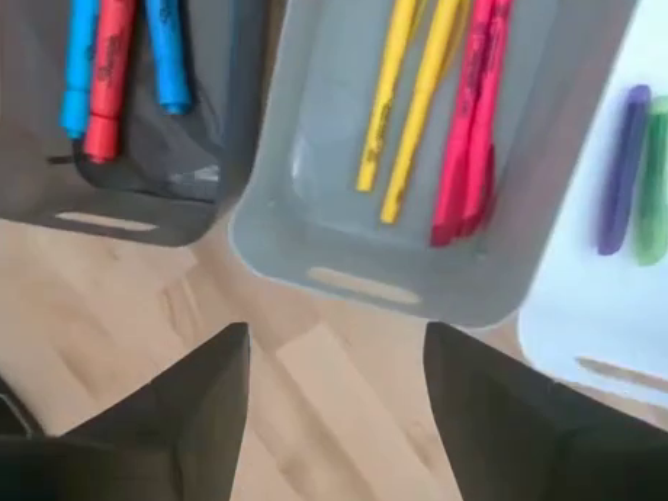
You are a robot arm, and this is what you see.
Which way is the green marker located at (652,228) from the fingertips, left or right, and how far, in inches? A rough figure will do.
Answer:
right 7in
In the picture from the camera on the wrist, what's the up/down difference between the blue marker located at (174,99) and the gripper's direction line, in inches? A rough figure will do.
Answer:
up 2in
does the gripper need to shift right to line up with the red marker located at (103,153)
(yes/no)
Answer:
no
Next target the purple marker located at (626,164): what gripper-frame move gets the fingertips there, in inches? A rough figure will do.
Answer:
right 7in, then up 1in, then forward 6in
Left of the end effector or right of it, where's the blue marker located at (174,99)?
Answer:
left
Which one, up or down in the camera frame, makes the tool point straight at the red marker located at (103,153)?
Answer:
up
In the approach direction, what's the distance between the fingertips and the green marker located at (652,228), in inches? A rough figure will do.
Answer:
6in
